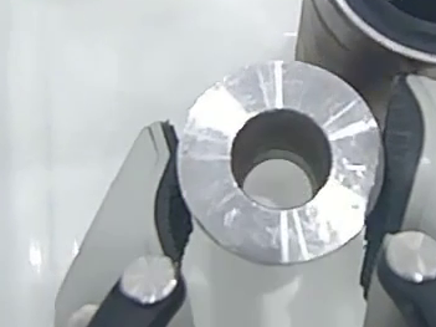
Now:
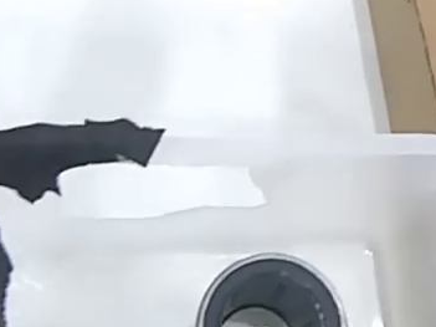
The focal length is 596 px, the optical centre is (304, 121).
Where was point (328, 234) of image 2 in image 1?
out of view
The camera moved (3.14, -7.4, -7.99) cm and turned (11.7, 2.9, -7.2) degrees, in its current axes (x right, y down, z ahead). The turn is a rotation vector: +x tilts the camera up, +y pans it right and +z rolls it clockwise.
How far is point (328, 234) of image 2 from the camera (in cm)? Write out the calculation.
In image 1: out of view, so can't triangulate
Depth: about 28.1 cm
